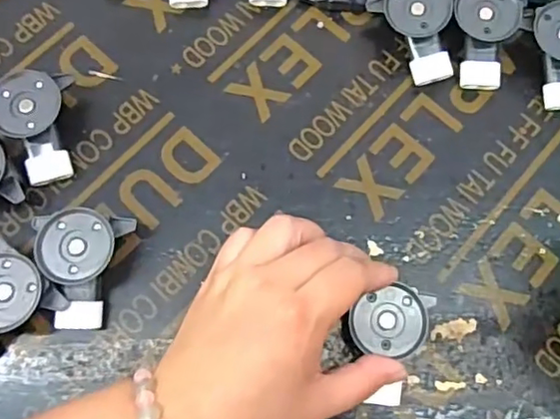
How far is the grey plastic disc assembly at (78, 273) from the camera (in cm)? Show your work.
Opposite edges: (84, 208), (84, 330)
Real span ≈ 7.2 cm
Apparent span = 330 − 208 = 122 px
Focal length ≈ 580 px
Depth = focal length × real span / apparent span = 580 × 7.2 / 122 = 34.2 cm
